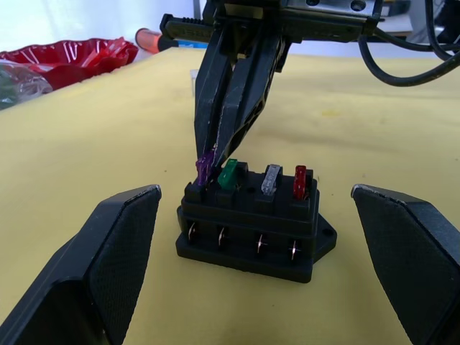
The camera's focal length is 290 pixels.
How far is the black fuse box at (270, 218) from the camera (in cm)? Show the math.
Physical size ~ 7.6 cm
Opposite edges: (182, 201), (336, 232)
Apparent size = sqrt((336 - 182)**2 + (232 - 201)**2) = 157 px
Depth = focal length * physical size / apparent size = 290 * 7.6 / 157 = 14.0 cm
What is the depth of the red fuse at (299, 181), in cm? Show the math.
Physical size ~ 1.5 cm
Opposite edges: (299, 165), (299, 199)
Apparent size = 199 - 165 = 34 px
Depth = focal length * physical size / apparent size = 290 * 1.5 / 34 = 12.8 cm
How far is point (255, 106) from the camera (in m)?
0.132
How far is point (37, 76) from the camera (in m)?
0.371
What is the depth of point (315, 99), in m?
0.306
